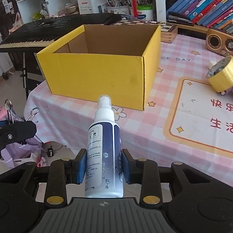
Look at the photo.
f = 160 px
Give me the depth of the yellow box located at (102, 70). A rough figure will do.
286mm
70mm — is the spray bottle located at (103, 154) closer than that to the camera?
no
how far away is pixel (8, 54) from the camera in this shot
A rough figure will do.
2043mm
What's the as-the-crow-flies distance from the yellow box located at (102, 70) to the spray bottle located at (103, 154)? A rough figure will do.
198mm
